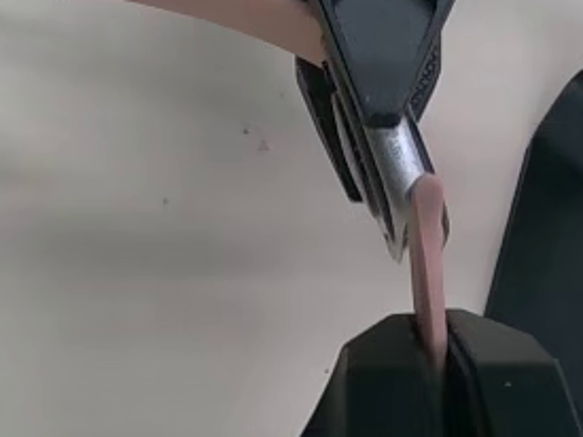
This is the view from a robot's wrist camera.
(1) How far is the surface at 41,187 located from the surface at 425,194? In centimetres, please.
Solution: I get 10.2 centimetres.
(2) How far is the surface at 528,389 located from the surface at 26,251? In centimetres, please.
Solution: I get 12.3 centimetres.
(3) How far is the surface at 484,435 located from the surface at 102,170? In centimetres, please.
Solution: I get 13.4 centimetres.
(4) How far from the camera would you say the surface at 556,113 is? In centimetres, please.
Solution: Maybe 25.9 centimetres.
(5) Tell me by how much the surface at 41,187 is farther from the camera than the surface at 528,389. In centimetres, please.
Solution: Approximately 10.5 centimetres.
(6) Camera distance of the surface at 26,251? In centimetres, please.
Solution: It's roughly 16.8 centimetres from the lens.
